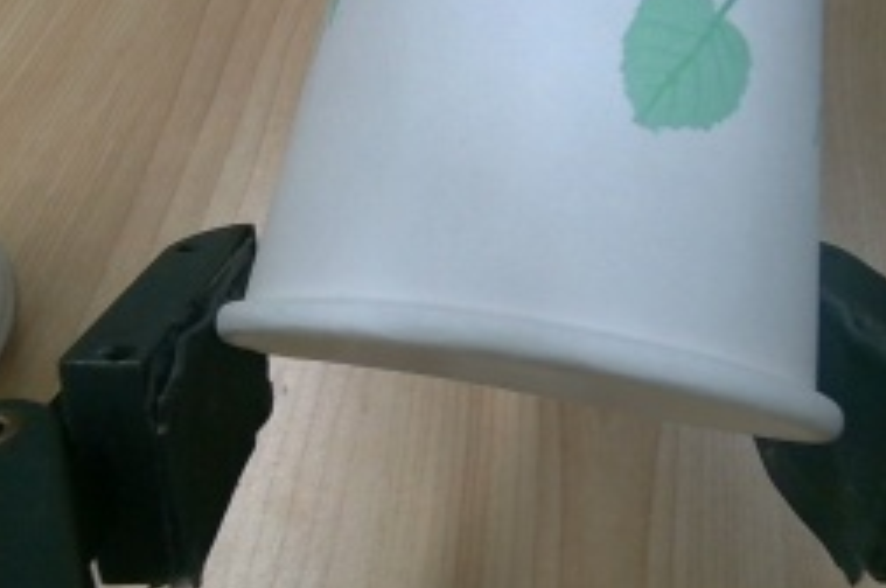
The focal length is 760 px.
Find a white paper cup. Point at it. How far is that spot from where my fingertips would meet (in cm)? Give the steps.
Where the fingertips would meet: pixel (519, 304), depth ≈ 11.2 cm
White paper cup: pixel (541, 236), depth ≈ 5.9 cm
Ahead = object depth − fingertip depth = 5.9 − 11.2 = -5.3 cm
Right of the fingertips ≈ -0.3 cm
Down from the fingertips ≈ -0.6 cm
Distance = √(ahead² + right² + down²) = √((-5.3)² + (-0.3)² + (-0.6)²) = 5.3 cm
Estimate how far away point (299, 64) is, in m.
0.238
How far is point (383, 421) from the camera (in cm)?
17.9
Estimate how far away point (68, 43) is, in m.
0.243
